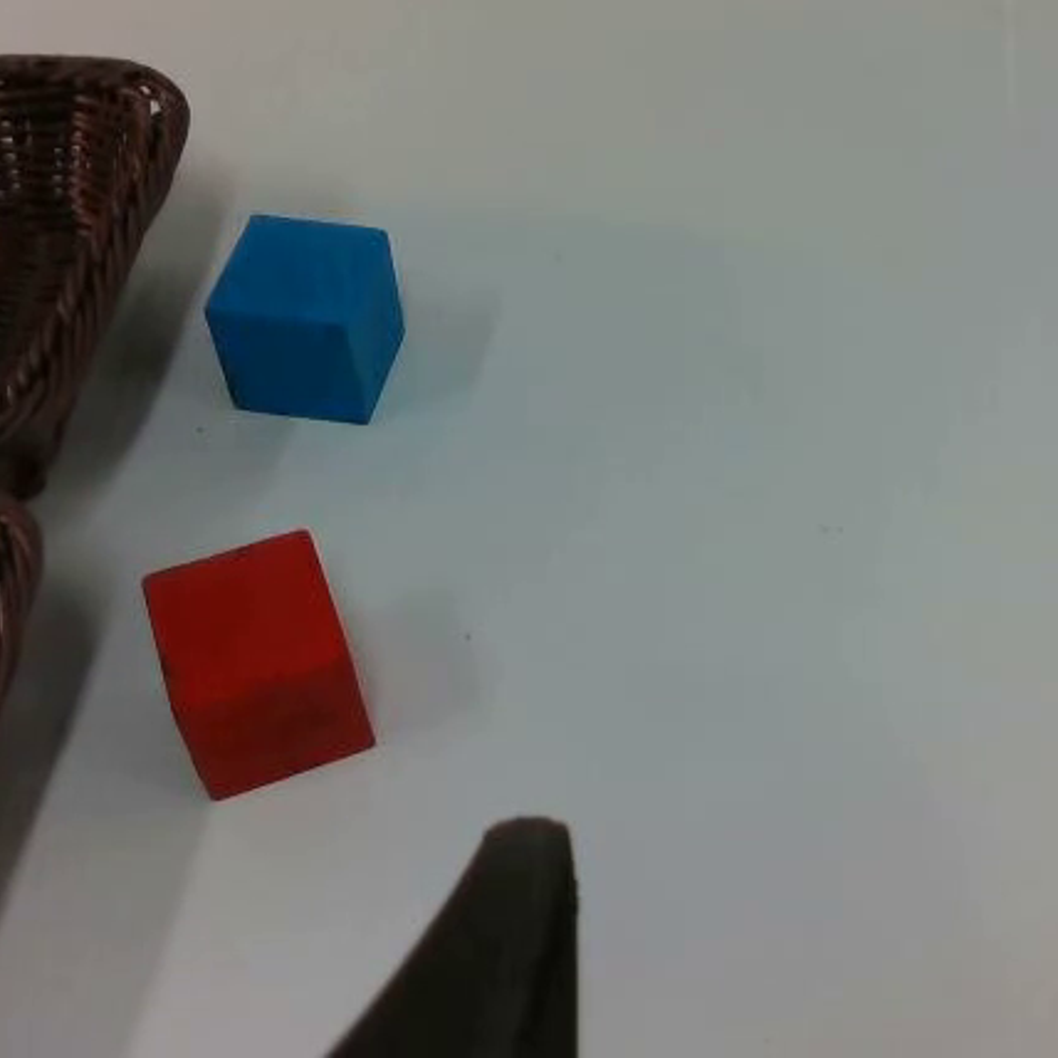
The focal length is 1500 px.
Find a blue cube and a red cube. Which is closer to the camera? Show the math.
Blue cube: at (305, 317), depth ≈ 48.9 cm
Red cube: at (255, 663), depth ≈ 40.1 cm
Compare the depths: 40.1 < 48.9
Closer: red cube
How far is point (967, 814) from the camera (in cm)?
42.1
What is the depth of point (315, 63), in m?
0.666
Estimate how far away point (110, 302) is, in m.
0.482
